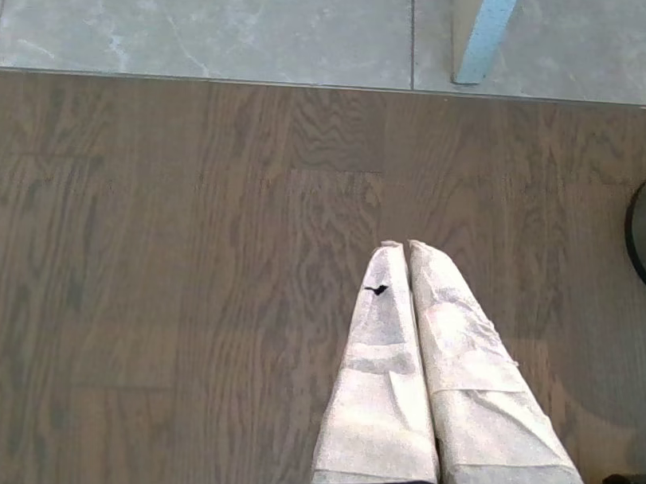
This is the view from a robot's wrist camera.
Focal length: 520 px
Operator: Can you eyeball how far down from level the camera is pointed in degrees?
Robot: 72
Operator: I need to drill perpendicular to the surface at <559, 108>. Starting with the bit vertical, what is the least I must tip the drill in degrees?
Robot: 0
